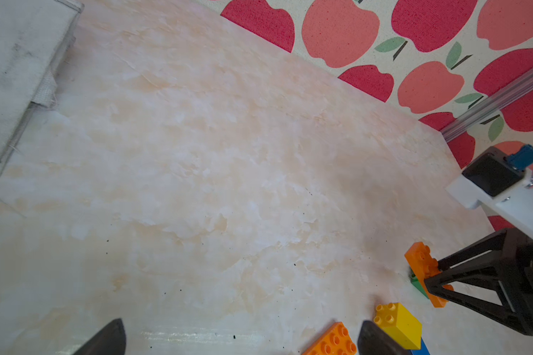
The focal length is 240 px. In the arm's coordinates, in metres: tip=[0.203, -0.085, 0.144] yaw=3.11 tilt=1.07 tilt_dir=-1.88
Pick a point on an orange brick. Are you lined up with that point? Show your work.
Orange brick: pixel (330, 353)
Spot straight below the gripper: (167, 340)
Gap right in the picture ~ 0.163 m
Gap up in the picture ~ -0.011 m
Picture right, in the arm's axes = (cos(yaw), sin(yaw)) = (cos(3.11), sin(3.11)) = (-1.000, 0.032)
Picture up, in the arm's axes = (-sin(yaw), cos(yaw)) = (-0.032, -1.000)
Move = gap right * picture right + gap up * picture up = 0.163 * (-1.000, 0.032) + (-0.011) * (-0.032, -1.000) = (-0.163, 0.016) m
New position = tip + move = (0.203, -0.085) + (-0.163, 0.016) = (0.040, -0.069) m
Length of the move = sqrt((-0.163)**2 + 0.016**2) = 0.164 m
Lined up (within 0.02 m)? 0.164 >= 0.02, so no
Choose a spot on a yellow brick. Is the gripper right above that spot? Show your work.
Yellow brick: pixel (395, 320)
Spot straight below the gripper: (167, 340)
Gap right in the picture ~ 0.256 m
Gap up in the picture ~ 0.019 m
Picture right, in the arm's axes = (cos(yaw), sin(yaw)) = (cos(3.11), sin(3.11)) = (-1.000, 0.032)
Picture up, in the arm's axes = (-sin(yaw), cos(yaw)) = (-0.032, -1.000)
Move = gap right * picture right + gap up * picture up = 0.256 * (-1.000, 0.032) + 0.019 * (-0.032, -1.000) = (-0.257, -0.011) m
New position = tip + move = (0.203, -0.085) + (-0.257, -0.011) = (-0.054, -0.096) m
Length of the move = sqrt((-0.257)**2 + (-0.011)**2) = 0.257 m
Lined up (within 0.02 m)? 0.257 >= 0.02, so no
